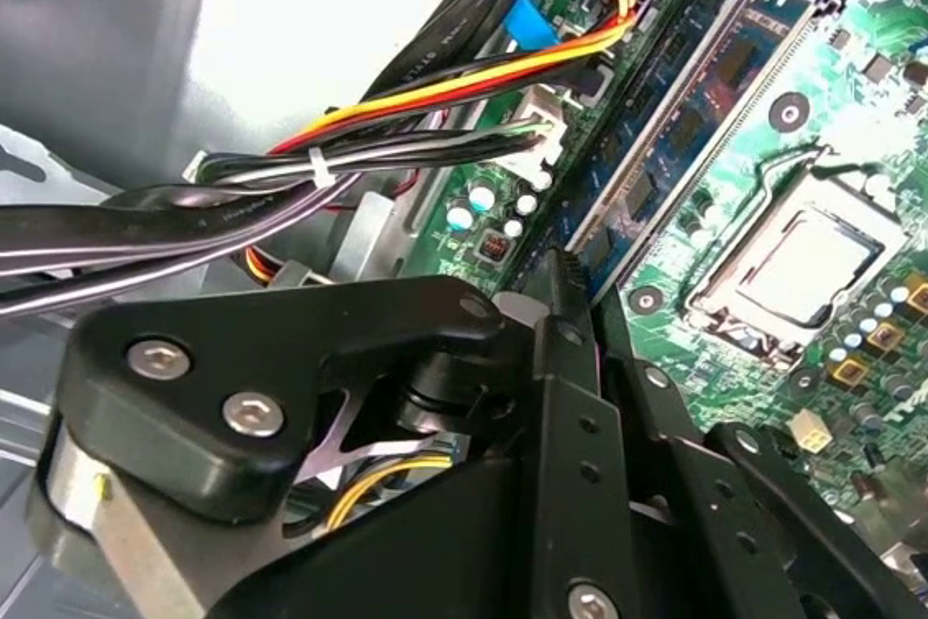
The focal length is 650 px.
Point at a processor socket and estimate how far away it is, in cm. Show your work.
Pixel: (812, 247)
Opposite edges: (726, 338), (862, 195)
Apparent span = sqrt((862 - 726)^2 + (338 - 195)^2) = 197 px
Actual span: about 6.4 cm
Depth = focal length * actual span / apparent span = 650 * 6.4 / 197 = 21.1 cm
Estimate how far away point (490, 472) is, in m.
0.088
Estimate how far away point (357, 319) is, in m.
0.098
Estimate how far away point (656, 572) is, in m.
0.085
